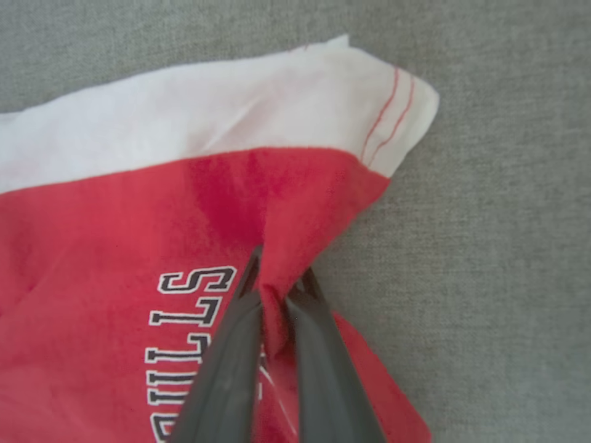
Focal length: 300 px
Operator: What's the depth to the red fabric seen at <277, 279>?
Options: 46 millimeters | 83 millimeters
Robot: 83 millimeters
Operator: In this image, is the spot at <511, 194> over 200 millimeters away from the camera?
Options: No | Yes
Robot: No
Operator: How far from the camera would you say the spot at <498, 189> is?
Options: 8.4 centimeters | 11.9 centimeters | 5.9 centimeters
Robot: 8.4 centimeters
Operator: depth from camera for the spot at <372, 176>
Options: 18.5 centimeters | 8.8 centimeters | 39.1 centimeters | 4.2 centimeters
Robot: 8.8 centimeters
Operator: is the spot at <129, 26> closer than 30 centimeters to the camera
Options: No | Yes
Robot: Yes
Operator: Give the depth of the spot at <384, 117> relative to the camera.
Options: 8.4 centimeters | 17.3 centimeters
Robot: 8.4 centimeters
